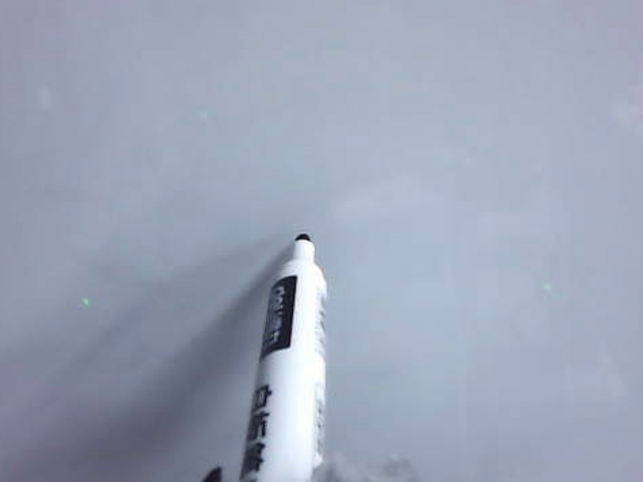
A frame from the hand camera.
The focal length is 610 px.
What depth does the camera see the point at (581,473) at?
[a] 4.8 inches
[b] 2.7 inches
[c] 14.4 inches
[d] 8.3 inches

d

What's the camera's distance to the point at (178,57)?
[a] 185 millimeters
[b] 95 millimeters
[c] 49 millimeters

a

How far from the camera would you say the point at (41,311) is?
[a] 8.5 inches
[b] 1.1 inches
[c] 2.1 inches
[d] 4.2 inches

a

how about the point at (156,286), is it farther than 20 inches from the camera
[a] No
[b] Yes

a

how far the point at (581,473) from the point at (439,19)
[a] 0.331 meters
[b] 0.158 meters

b

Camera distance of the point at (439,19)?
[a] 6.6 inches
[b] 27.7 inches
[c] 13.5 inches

a

